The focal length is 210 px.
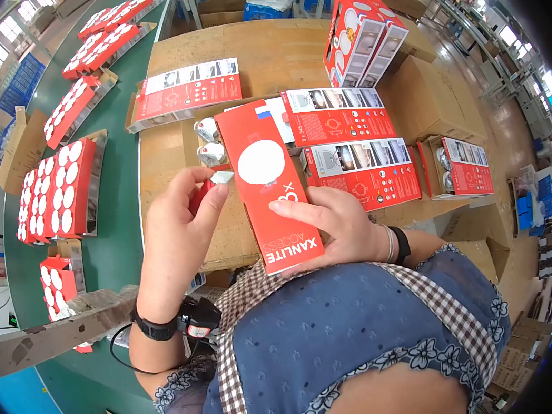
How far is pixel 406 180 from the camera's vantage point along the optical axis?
49.9cm

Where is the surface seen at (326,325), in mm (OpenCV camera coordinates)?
(48, 106, 165)

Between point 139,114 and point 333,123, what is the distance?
0.55 meters

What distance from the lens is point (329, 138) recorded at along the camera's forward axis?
0.50m

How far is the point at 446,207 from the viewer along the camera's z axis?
1.877ft

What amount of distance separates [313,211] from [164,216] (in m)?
0.13

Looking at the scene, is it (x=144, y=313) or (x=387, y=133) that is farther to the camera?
(x=387, y=133)

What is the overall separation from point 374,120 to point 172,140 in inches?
22.47

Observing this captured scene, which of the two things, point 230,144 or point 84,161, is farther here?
point 84,161

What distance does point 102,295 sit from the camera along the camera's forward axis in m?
0.28

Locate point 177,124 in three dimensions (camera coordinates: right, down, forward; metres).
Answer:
(-0.270, -0.233, 0.512)

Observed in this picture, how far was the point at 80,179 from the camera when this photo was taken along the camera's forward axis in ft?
1.42

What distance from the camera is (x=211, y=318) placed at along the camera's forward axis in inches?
7.70

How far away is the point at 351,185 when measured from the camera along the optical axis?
487 millimetres

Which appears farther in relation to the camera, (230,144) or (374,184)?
(374,184)

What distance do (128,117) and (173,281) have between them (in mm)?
623

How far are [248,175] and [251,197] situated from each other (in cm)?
2.3

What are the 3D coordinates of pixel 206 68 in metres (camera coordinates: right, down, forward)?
(-0.200, -0.421, 0.517)

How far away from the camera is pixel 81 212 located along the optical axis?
16.84 inches

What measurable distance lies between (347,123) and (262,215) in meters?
0.44

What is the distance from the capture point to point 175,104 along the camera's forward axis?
49.1 centimetres
